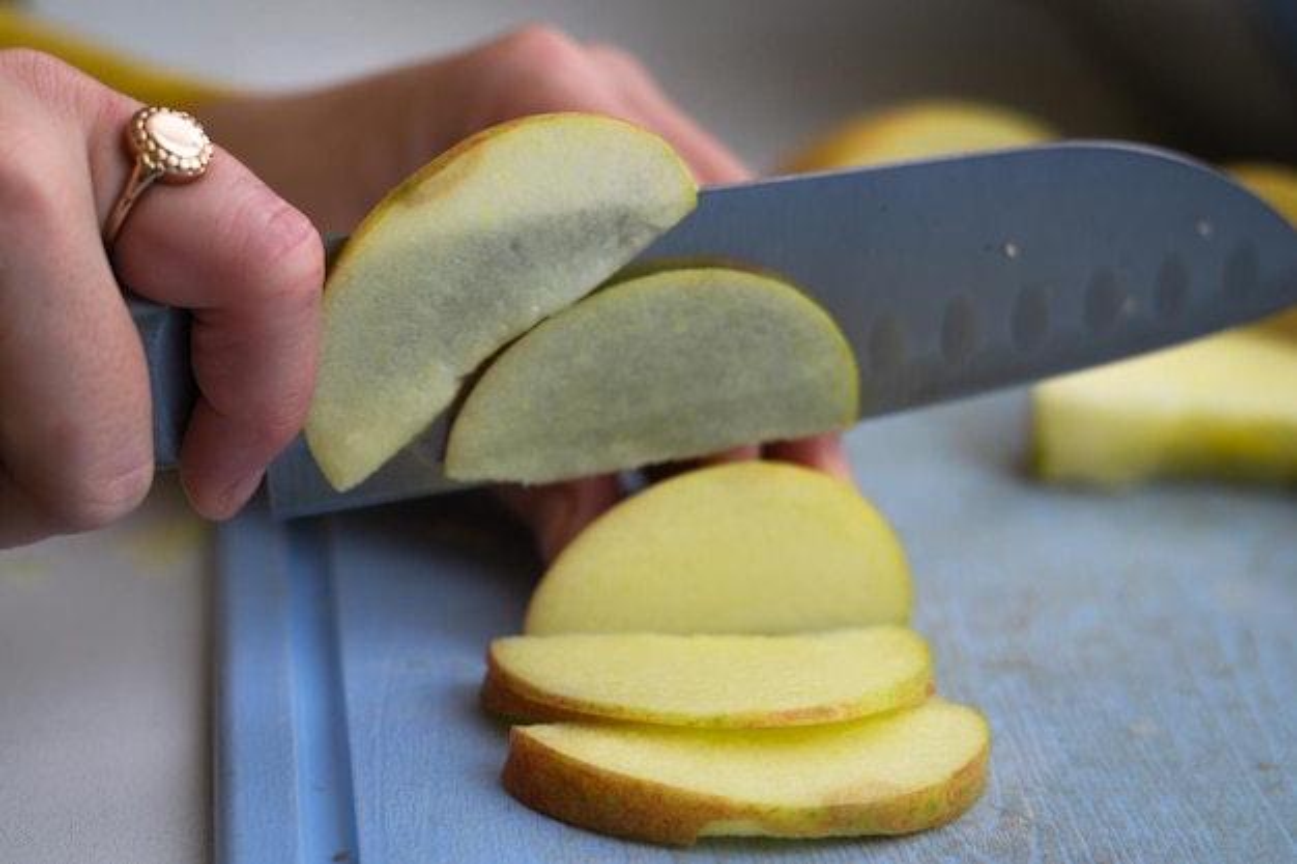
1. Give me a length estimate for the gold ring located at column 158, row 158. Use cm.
2.1 cm.
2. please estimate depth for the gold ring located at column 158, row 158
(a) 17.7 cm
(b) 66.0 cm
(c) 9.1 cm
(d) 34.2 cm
(d) 34.2 cm
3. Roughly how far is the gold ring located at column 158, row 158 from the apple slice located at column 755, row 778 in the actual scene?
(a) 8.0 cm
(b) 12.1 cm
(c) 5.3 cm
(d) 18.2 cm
(b) 12.1 cm
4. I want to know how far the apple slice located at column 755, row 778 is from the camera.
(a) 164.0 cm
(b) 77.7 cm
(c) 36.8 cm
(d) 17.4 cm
(c) 36.8 cm
